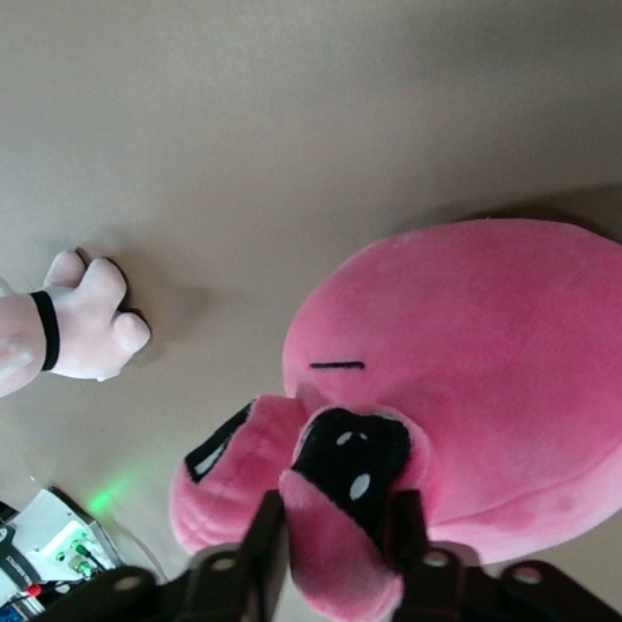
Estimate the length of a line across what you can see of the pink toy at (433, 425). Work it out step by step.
True size ~ 13.5 cm
Edge pixels: (361, 252), (490, 562)
Size in the image = sqrt((490 - 361)**2 + (562 - 252)**2) = 336 px
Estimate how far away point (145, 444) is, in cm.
68.9
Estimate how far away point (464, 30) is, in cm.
23.2
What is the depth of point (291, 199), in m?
0.335
